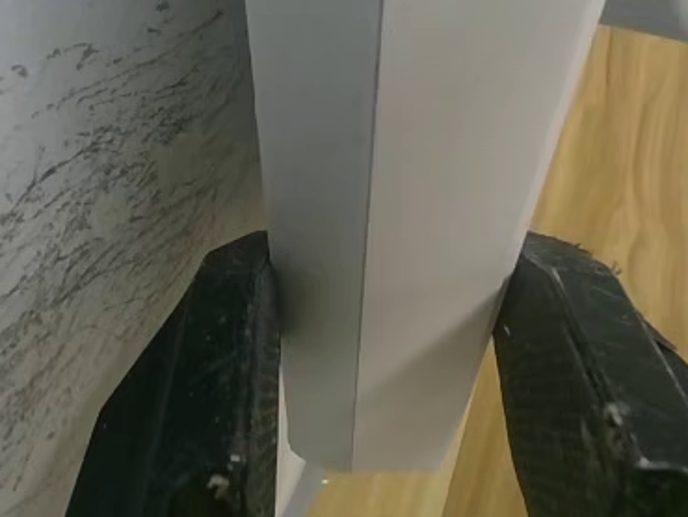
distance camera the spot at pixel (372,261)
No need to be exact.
0.08 meters

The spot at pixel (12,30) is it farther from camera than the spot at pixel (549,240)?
No

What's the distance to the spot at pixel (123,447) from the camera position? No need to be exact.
0.06 meters

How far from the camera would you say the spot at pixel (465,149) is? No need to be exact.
0.07 meters

